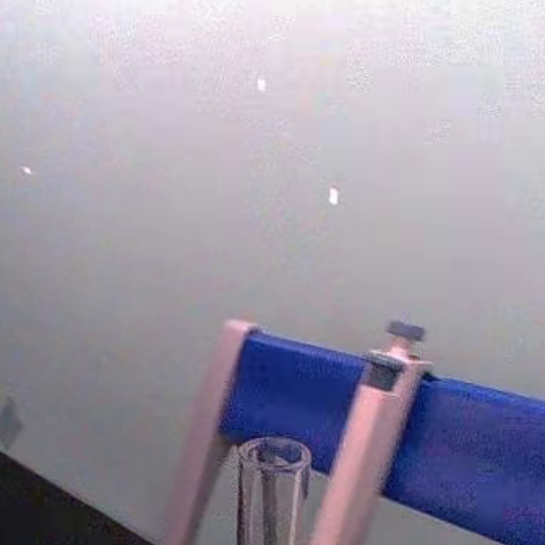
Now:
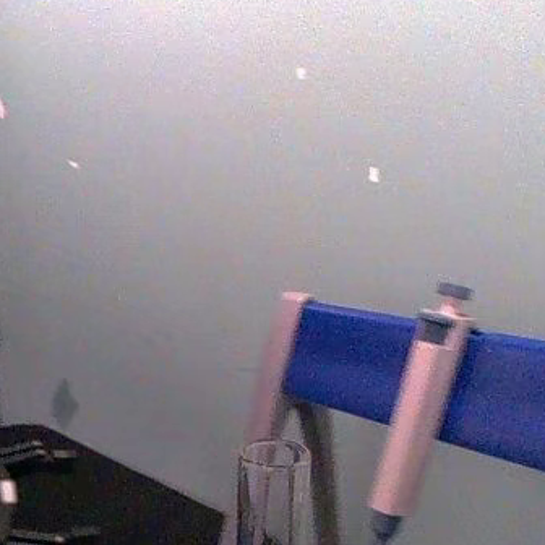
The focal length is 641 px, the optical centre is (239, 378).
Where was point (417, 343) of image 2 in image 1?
[362, 387]
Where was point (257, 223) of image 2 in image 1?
[210, 242]
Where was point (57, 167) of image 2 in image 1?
[10, 174]
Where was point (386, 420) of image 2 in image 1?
[327, 470]
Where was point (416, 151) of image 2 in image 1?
[377, 174]
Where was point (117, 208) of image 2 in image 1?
[69, 219]
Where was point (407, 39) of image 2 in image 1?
[372, 53]
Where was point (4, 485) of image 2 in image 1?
out of view
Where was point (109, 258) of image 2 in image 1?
[59, 272]
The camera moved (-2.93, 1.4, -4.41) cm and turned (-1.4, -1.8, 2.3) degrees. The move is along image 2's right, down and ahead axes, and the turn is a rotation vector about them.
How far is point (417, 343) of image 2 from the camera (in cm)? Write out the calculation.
In image 1: (362, 387)
Lens distortion: small
With the camera's turn undone = (362, 387) rotated by (1.4, 1.8, -2.3) degrees = (383, 366)
Shift in x = 383 - 417 = -34 px
Pixels from centre = 383 - 239 = 144 px
Depth = (focal length * move right - pixels from centre * move ahead) / shift = (641 * (-2.93) - 144 * (-4.41)) / (-34) = (-1878.13 - (-635.04)) / (-34) = -1243.09 / (-34) = 36.6 cm
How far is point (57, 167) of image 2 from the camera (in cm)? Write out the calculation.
In image 1: (10, 174)
Lens distortion: small
With the camera's turn undone = (10, 174) rotated by (1.4, 1.8, -2.3) degrees = (23, 168)
Shift in x = 23 - 57 = -34 px
Pixels from centre = 23 - 239 = -216 px
Depth = (focal length * move right - pixels from centre * move ahead) / shift = (641 * (-2.93) - (-216) * (-4.41)) / (-34) = (-1878.13 - 952.56) / (-34) = -2830.69 / (-34) = 83.3 cm
